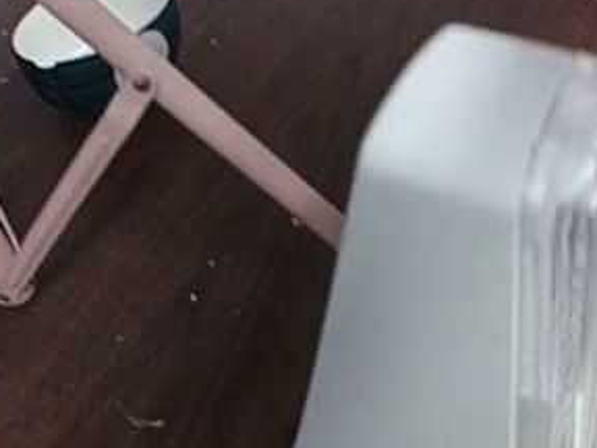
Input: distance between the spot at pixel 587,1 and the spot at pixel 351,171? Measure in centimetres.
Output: 24.7
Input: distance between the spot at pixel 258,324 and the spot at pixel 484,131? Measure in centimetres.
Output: 24.0
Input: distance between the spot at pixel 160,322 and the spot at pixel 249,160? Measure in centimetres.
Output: 11.4
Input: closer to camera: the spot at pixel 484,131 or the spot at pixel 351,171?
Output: spot at pixel 484,131
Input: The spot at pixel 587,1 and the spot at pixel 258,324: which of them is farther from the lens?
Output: spot at pixel 587,1
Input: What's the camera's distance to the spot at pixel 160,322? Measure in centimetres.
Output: 33.1
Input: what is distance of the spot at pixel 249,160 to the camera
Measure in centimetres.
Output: 25.6
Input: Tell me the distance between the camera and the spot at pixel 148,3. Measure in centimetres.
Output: 45.0
